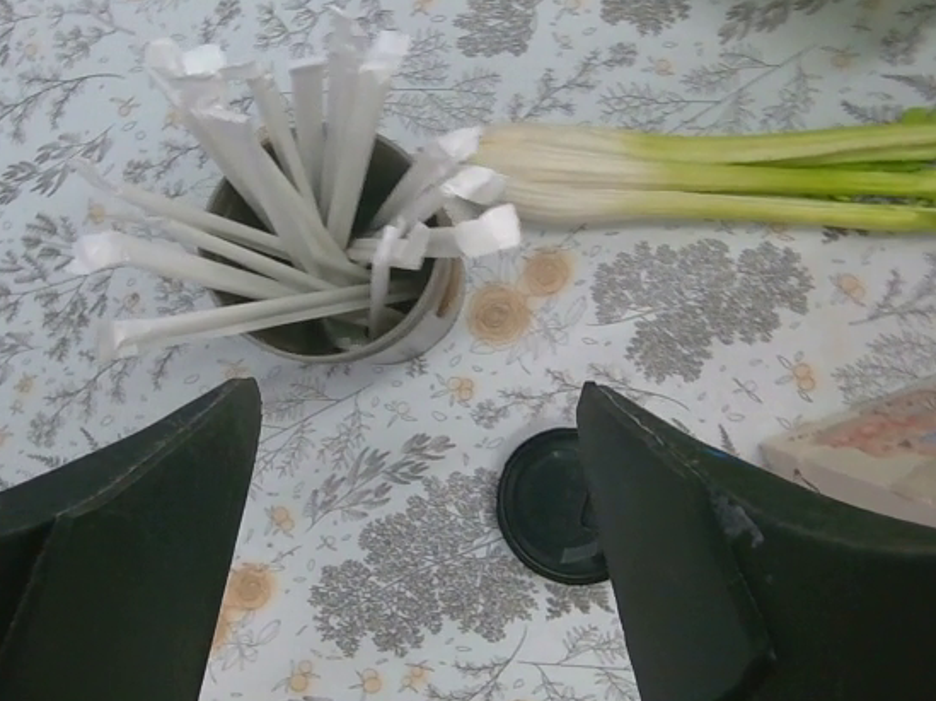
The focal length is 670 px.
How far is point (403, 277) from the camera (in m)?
0.29
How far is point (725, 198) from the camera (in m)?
0.39
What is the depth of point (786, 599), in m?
0.07
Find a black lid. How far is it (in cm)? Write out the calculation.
Pixel: (546, 515)
Edges: (529, 438), (560, 581)
Apparent span = sqrt((560 - 529)^2 + (581 - 438)^2) = 146 px
Actual span ≈ 8.6 cm
Depth = focal length * actual span / apparent span = 670 * 8.6 / 146 = 39.5 cm
